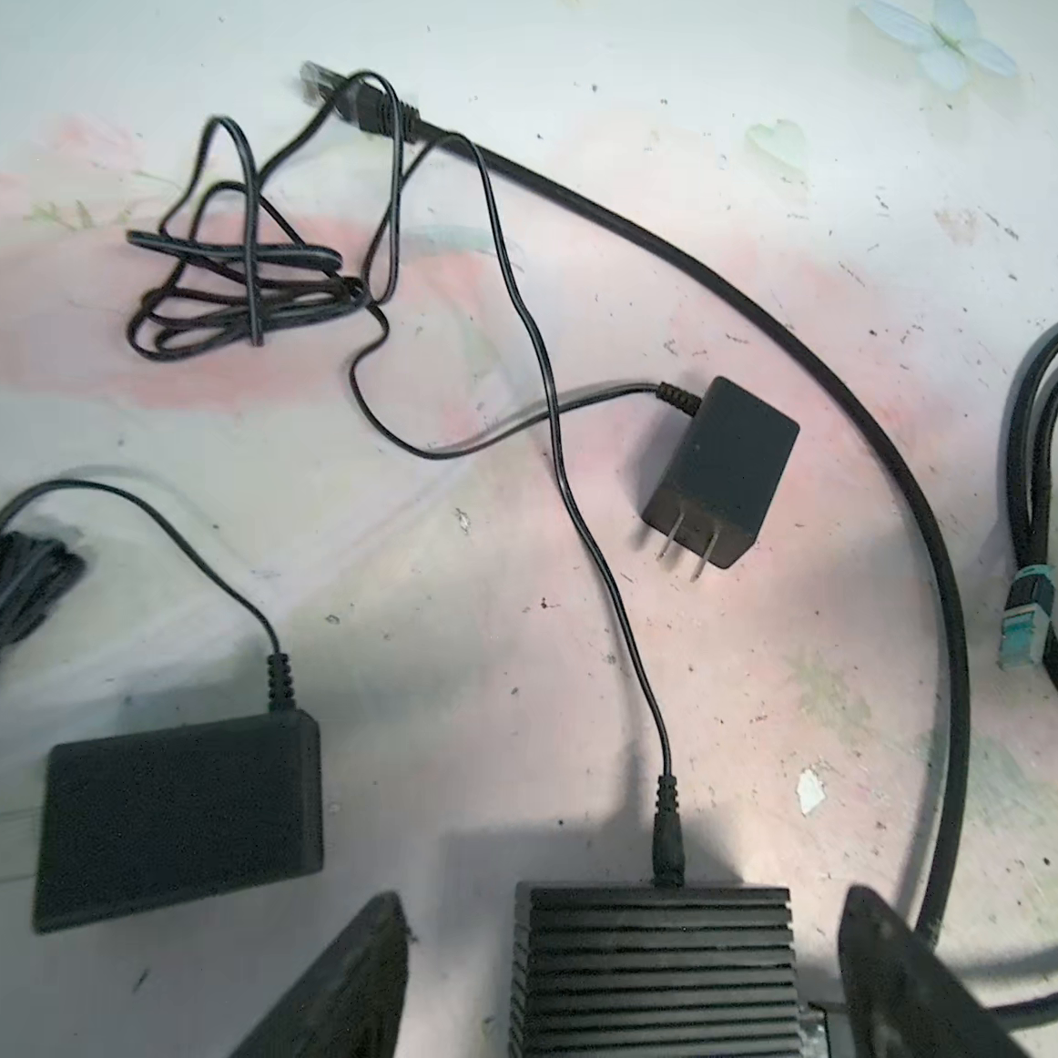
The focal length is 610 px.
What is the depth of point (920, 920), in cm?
18.2
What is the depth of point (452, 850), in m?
0.164
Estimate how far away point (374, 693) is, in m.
0.173
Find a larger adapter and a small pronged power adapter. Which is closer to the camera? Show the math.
Larger adapter: at (180, 816), depth ≈ 13.1 cm
Small pronged power adapter: at (717, 470), depth ≈ 19.7 cm
Depths: 13.1 < 19.7
Closer to the camera: larger adapter
